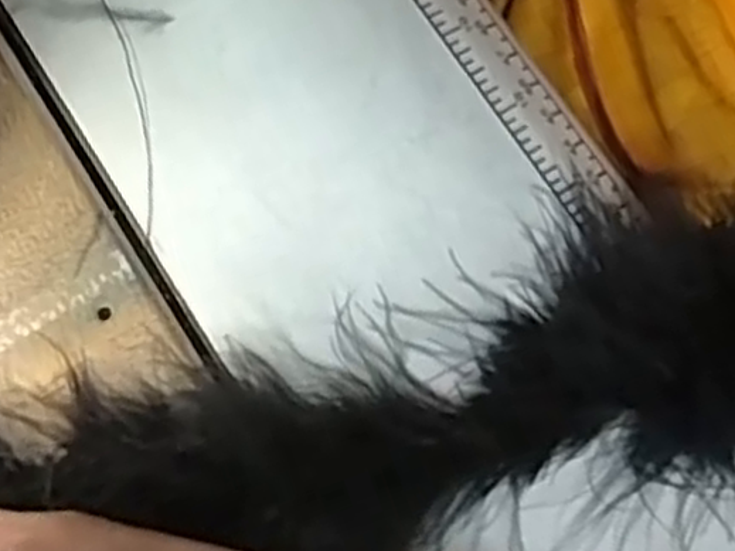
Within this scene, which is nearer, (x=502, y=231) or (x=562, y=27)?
(x=502, y=231)

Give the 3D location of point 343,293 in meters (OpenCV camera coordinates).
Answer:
(-0.007, 0.004, 0.241)

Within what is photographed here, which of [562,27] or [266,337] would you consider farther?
[562,27]

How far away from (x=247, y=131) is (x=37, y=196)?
0.183 ft

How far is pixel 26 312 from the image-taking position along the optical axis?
0.767 feet

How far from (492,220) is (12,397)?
0.126 metres

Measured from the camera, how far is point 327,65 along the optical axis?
244mm

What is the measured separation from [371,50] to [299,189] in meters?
0.041

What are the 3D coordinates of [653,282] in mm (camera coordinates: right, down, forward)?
(65, 0, 232)

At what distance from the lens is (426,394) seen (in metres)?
0.238

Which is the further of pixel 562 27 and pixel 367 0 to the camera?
pixel 562 27

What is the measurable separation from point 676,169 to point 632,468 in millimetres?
189

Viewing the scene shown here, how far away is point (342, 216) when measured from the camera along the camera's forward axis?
0.243 meters

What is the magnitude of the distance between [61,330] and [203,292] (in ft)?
0.119

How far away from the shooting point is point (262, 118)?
241 mm

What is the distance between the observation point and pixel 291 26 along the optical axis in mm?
245

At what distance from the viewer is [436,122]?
24.7cm

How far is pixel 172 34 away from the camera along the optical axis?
9.45 inches

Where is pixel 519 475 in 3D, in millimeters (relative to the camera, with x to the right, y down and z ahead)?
(33, 43, 229)

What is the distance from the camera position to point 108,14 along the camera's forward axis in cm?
24.1

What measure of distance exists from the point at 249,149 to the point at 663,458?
12.2 cm
